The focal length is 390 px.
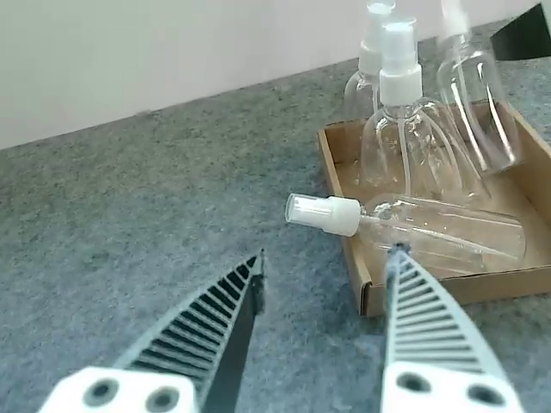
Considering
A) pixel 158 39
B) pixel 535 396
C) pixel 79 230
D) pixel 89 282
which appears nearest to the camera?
pixel 535 396

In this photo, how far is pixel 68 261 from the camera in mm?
309

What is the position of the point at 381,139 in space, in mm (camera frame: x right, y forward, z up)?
(62, 228, 39)

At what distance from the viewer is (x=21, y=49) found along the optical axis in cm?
37.6

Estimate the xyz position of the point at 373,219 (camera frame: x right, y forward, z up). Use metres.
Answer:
(0.059, 0.234, -0.008)

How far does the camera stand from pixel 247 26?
0.418m

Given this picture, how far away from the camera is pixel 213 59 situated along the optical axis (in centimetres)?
43.1

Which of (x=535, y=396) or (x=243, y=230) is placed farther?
(x=243, y=230)

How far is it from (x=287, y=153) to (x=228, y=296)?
0.265 metres

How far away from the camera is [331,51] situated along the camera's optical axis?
46.0 centimetres

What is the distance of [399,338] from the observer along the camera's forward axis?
0.089 metres

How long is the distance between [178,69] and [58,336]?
0.292m

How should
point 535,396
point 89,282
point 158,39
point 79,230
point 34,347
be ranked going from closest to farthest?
point 535,396
point 34,347
point 89,282
point 79,230
point 158,39

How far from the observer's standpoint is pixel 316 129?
1.257 ft

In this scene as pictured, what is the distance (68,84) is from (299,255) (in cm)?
31.1

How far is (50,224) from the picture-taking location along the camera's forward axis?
339 mm

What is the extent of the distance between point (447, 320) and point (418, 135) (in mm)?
159

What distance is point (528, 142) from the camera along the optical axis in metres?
0.284

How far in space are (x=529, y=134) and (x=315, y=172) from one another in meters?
0.162

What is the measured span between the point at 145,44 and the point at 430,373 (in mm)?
417

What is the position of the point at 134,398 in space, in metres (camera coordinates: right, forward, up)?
(-0.026, 0.073, -0.036)

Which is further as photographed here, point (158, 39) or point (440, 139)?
point (158, 39)

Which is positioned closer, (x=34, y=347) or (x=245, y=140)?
(x=34, y=347)
